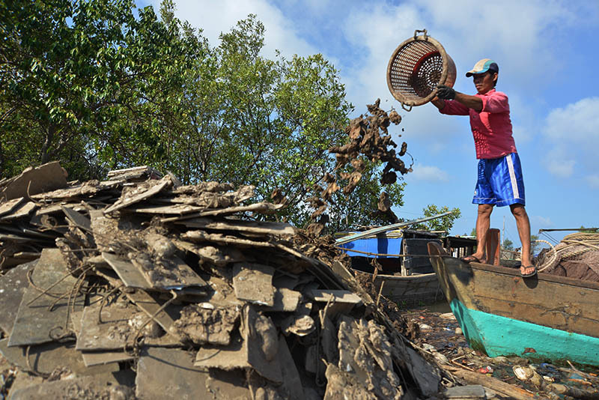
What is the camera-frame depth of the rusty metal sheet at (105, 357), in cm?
265.8
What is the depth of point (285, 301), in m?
3.094
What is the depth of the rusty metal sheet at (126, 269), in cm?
293.6
